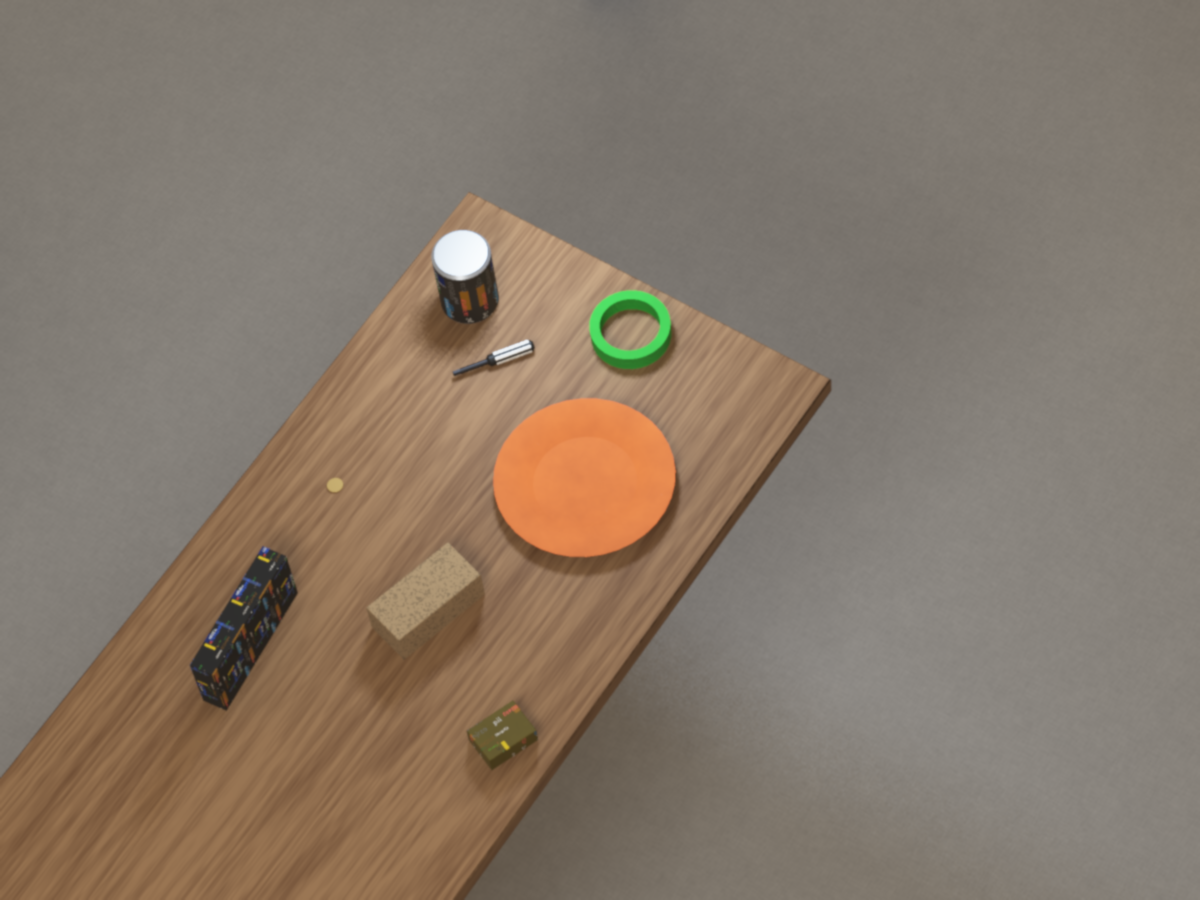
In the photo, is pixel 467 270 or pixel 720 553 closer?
pixel 467 270

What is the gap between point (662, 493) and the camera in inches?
169.19

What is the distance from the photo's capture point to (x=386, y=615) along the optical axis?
13.777ft

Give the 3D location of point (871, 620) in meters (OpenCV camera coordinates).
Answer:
(0.404, 0.254, 5.269)

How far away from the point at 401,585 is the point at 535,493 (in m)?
0.218

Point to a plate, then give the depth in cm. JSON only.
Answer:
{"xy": [584, 477], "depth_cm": 432.9}

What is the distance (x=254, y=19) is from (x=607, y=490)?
6.152 ft

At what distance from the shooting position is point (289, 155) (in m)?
5.777

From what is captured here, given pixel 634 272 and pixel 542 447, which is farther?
pixel 634 272

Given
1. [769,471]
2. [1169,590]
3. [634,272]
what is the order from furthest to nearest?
[634,272]
[1169,590]
[769,471]

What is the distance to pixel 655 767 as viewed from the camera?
5.175 m

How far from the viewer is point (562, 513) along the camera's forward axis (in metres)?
4.306

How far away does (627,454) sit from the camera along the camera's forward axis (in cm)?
434.1

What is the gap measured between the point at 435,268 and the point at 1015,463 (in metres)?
1.332

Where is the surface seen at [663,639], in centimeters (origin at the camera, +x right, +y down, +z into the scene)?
(9.5, 28.2, 527.9)

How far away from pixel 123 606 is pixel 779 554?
39.29 inches

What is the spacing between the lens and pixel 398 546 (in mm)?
4304

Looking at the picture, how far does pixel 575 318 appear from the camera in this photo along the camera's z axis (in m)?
4.451
